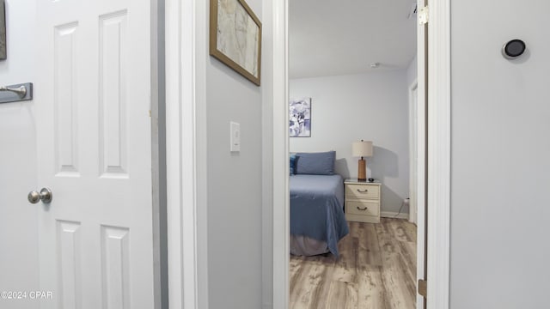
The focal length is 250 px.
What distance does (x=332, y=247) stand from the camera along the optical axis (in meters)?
2.43

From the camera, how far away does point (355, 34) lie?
9.30 ft

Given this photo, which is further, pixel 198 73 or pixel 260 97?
pixel 260 97

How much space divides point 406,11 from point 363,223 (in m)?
2.83

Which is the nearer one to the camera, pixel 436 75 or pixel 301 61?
pixel 436 75

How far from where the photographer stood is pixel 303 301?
1819 mm

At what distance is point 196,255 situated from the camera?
76 centimetres

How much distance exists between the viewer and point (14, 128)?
1142mm

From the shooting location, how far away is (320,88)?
4.52m

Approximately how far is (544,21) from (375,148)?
3307 millimetres

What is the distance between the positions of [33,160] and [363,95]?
4.24 metres

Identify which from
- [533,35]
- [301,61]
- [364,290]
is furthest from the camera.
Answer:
[301,61]

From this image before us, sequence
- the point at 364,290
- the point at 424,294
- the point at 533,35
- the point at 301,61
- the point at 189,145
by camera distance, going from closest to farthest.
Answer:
the point at 189,145 → the point at 533,35 → the point at 424,294 → the point at 364,290 → the point at 301,61

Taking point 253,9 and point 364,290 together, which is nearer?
point 253,9

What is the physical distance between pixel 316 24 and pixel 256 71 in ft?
5.90

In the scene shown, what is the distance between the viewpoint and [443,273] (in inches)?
45.0

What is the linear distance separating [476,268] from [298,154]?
3.32m

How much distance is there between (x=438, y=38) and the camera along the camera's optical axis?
1.14m

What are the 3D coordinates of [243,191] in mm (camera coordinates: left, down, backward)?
(135, 161, -1079)

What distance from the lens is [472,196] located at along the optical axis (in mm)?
1116

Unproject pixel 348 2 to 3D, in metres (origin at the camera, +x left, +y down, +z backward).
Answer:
(-0.64, -1.34, -2.20)

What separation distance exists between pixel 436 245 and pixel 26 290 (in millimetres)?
1837

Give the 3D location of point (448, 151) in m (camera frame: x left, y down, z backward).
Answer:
(-0.78, -0.01, -1.13)
